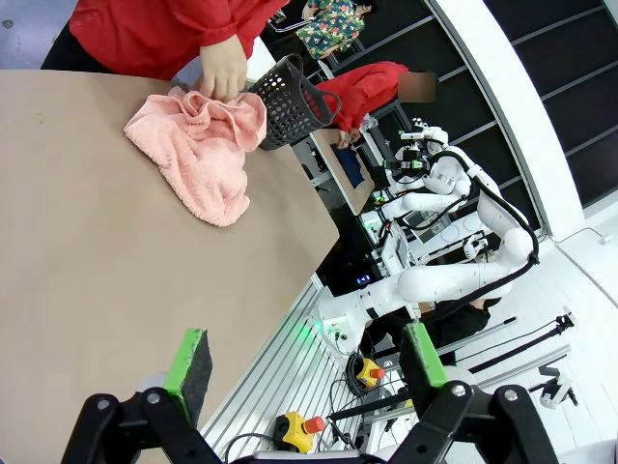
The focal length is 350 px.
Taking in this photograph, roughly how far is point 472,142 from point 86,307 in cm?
488.4

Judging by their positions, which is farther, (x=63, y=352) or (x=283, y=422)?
(x=283, y=422)

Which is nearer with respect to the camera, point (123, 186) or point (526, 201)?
point (123, 186)

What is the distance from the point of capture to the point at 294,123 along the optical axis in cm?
93.4

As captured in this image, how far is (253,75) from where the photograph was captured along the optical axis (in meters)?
1.254

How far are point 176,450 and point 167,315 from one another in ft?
1.361

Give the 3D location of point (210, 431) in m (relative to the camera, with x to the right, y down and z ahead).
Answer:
(-0.186, 0.370, 0.581)

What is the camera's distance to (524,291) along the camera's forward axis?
3599 millimetres

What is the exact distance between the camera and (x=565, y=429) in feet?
5.425

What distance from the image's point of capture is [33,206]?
331mm

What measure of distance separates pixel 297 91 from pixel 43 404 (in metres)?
0.848

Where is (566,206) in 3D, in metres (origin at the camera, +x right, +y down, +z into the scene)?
(3.535, -0.427, 3.874)

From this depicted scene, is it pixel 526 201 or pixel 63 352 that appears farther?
pixel 526 201

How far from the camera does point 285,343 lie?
0.927m

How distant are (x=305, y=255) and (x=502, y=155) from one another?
14.466 ft

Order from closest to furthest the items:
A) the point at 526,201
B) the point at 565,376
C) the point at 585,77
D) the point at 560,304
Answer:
the point at 565,376 < the point at 560,304 < the point at 585,77 < the point at 526,201

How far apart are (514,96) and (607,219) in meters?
2.091

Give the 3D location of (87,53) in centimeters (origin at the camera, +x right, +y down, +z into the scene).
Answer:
(-49.4, -41.0, 59.4)

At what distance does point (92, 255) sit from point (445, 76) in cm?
475.1

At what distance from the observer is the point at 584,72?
124.00 inches

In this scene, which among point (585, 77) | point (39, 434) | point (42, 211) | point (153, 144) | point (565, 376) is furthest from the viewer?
point (585, 77)

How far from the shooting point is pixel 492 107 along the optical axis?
13.086 ft

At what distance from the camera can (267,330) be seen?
651mm
